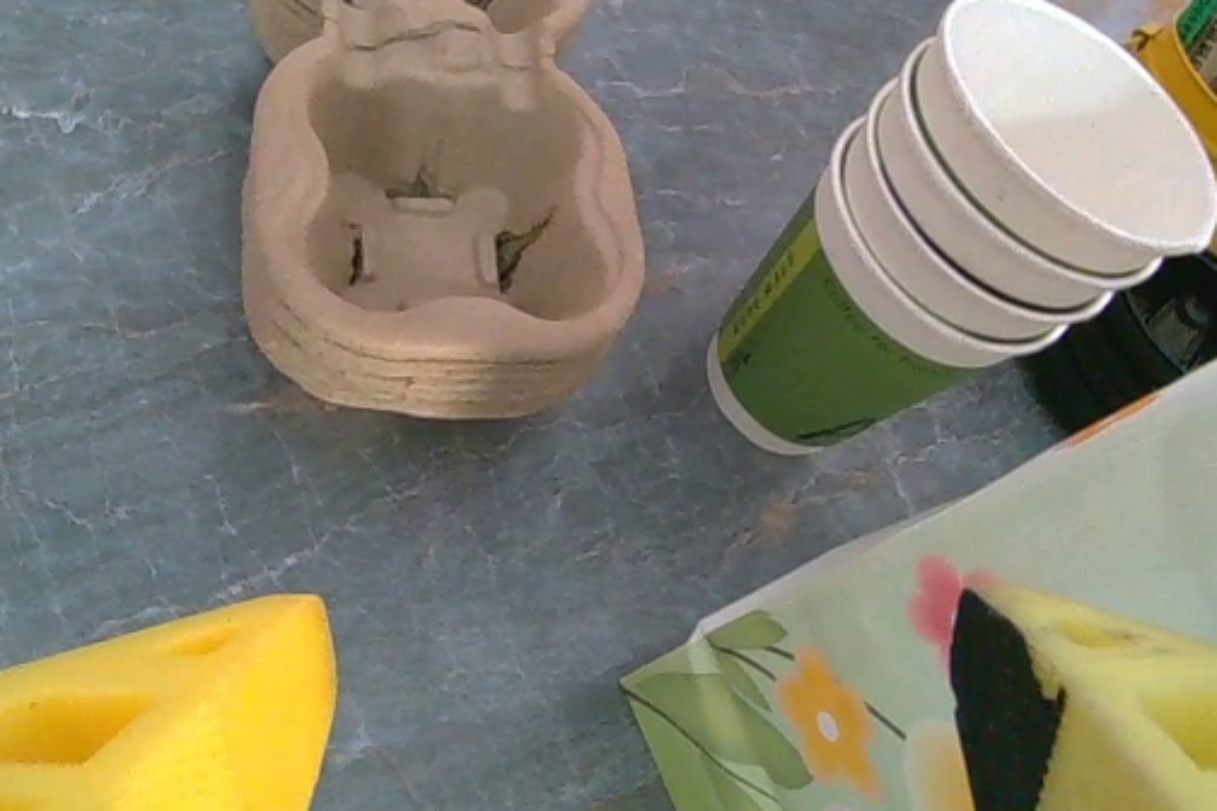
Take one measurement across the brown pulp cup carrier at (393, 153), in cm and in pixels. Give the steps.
Real size: about 10.4 cm
Endpoints: (252, 148), (623, 163)
Apparent size = sqrt((623 - 252)^2 + (163 - 148)^2) = 371 px
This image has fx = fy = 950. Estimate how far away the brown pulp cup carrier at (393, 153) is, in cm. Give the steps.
Depth = focal length * real size / apparent size = 950 * 10.4 / 371 = 26.6 cm
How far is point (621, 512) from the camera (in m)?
0.316
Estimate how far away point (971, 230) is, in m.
0.238
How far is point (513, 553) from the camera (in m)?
0.294
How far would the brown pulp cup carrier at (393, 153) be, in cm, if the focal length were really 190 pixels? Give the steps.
Depth = focal length * real size / apparent size = 190 * 10.4 / 371 = 5.3 cm
